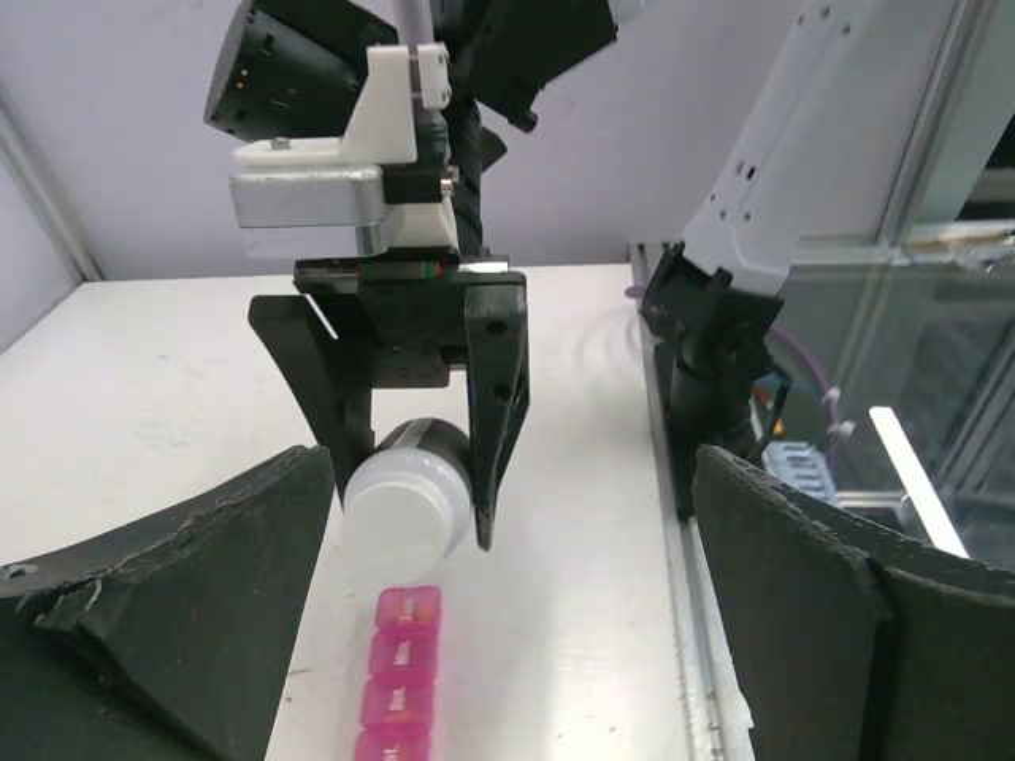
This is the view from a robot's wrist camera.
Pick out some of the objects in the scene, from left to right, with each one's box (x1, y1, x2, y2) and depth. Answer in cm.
- pink block: [360, 675, 435, 732]; 33.9 cm
- pink block: [370, 629, 438, 680]; 36.2 cm
- pink block: [376, 587, 441, 633]; 38.3 cm

